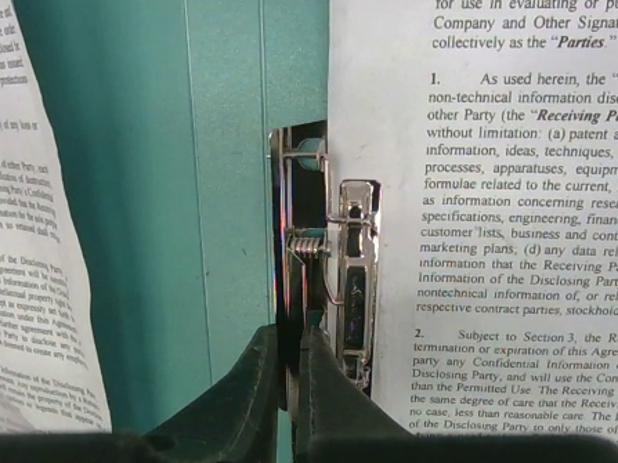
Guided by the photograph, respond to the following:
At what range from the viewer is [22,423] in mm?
277

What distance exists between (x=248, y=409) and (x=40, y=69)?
0.17 meters

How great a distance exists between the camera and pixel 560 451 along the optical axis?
0.03 meters

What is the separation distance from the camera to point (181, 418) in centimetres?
8.5

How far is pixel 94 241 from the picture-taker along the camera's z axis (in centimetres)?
22.0

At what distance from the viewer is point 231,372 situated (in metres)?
0.11

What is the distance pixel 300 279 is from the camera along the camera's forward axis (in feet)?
0.52

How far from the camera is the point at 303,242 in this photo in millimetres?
158

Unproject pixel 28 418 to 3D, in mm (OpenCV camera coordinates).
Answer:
(-146, 97, 276)

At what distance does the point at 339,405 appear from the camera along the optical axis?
89 millimetres

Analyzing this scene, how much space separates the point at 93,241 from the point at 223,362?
0.07 metres

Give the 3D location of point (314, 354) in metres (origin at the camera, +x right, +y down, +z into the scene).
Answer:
(0.001, 0.027, 0.119)
